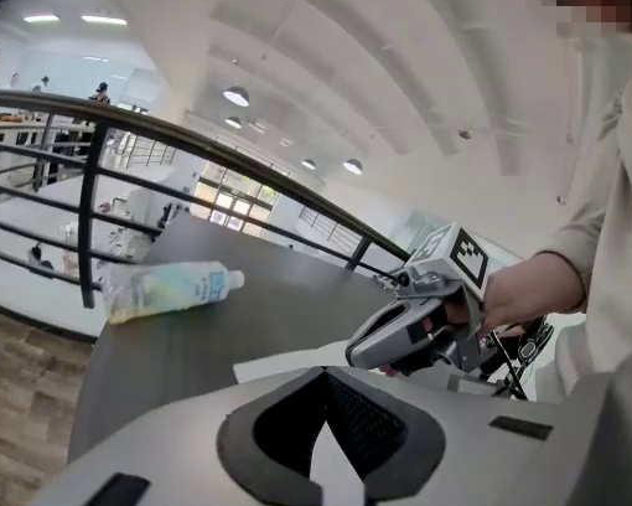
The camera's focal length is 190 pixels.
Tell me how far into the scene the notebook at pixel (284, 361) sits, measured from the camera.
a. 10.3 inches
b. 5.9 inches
a
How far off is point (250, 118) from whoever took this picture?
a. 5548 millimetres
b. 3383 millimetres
a
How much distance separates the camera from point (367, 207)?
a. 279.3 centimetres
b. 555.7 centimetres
b
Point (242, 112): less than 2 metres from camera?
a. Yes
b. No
b
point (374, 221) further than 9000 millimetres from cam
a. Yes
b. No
b
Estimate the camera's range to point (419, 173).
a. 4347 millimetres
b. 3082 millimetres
a
